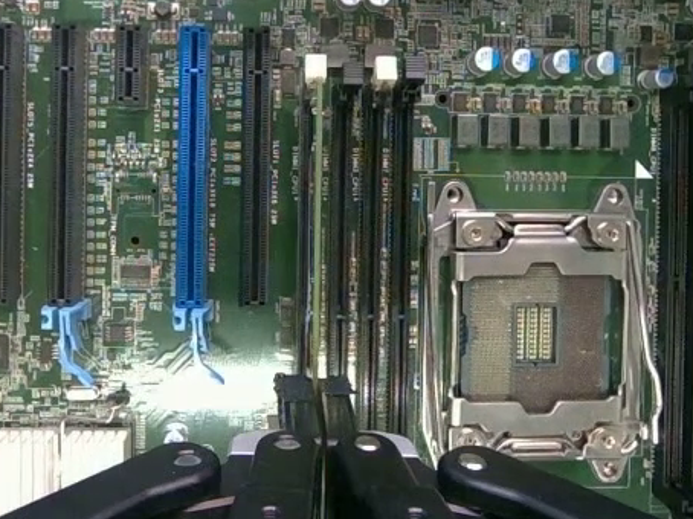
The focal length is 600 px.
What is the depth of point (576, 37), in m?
0.206
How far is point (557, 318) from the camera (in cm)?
20.3
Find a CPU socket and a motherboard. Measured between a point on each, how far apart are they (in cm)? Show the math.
CPU socket: at (538, 371), depth ≈ 20.3 cm
Motherboard: at (232, 150), depth ≈ 20.1 cm
Gap across the image ≈ 12.8 cm
Depth gap = 20.3 − 20.1 = 0.2 cm
Straight-line distance = √(gap across the image² + depth gap²) = √(12.8² + 0.2²) = 12.8 cm
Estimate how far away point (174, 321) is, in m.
0.191
